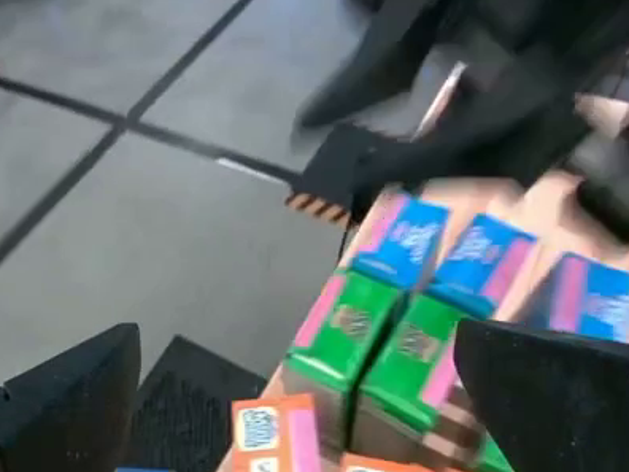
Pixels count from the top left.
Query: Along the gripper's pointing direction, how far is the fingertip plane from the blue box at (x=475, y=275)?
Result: 19 centimeters.
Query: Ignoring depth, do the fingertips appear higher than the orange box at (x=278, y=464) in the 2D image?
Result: Yes.
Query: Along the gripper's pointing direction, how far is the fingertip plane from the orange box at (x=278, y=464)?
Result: 11 centimeters.
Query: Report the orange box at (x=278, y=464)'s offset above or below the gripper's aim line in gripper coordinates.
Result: Down by 13 centimeters.
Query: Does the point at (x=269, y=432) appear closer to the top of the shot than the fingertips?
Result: No.
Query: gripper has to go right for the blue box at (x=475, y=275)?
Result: Yes.
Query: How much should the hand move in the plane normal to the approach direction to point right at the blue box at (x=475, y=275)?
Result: Right by 13 centimeters, down by 6 centimeters.
